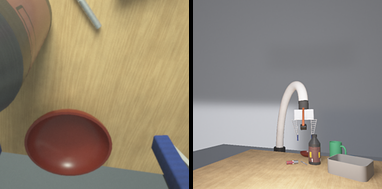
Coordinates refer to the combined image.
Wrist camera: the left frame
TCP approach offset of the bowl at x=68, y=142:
4.3 in
